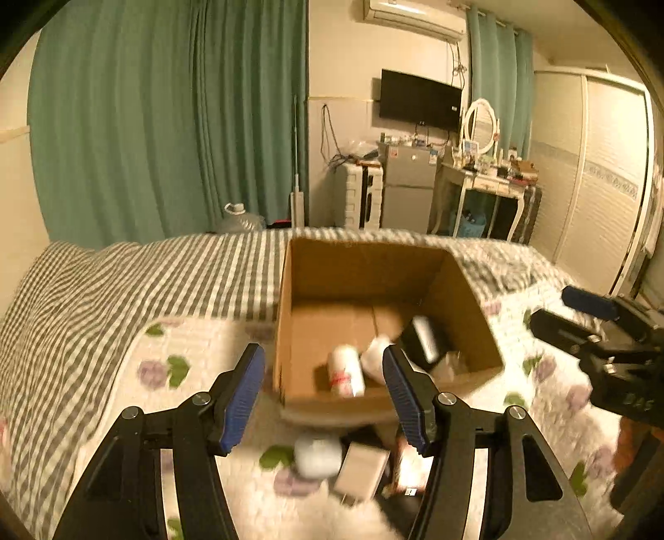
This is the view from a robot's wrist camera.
- How distant is the red label at (346, 369) from the dark grey charger at (425, 340)? A rough figure will do.
- approximately 4 in
- Report the depth value at the dark grey charger at (425, 340). A rough figure will do.
- approximately 12 in
- How far is the surface at (269, 292) to the white flat block at (361, 474)? A rough figure will do.
- approximately 11 in
- Tell me the distance between the camera and the white flat block at (361, 474). A rough figure will do.
- approximately 8 in
- What's the extra depth of the surface at (437, 182) beyond the grey checked bedspread at (124, 290)? A rough figure will do.
- approximately 61 in
- The red label at (346, 369) is how far from the camera? A rough figure will do.
- approximately 10 in
- What distance is the surface at (362, 119) from the camera at? A rough figure will do.
- approximately 68 in
- depth of the surface at (269, 292)
A rough figure will do.
- approximately 15 in
